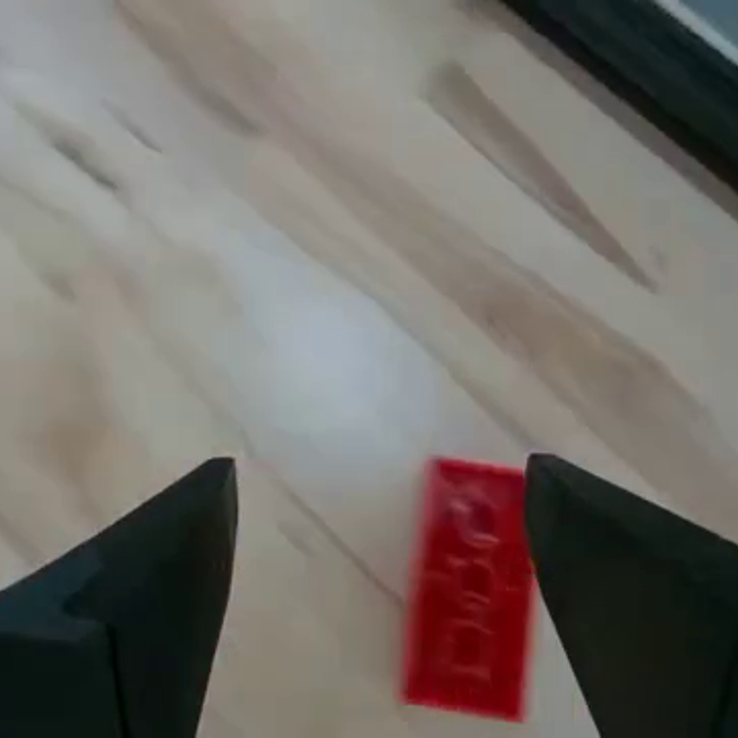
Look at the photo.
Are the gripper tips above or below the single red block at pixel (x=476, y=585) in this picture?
above

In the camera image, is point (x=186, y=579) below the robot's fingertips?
yes

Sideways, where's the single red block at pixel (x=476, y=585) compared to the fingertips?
right: 3.2 cm

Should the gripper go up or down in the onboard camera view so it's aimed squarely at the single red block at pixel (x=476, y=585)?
down

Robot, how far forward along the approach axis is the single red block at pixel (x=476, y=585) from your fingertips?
about 5.2 cm

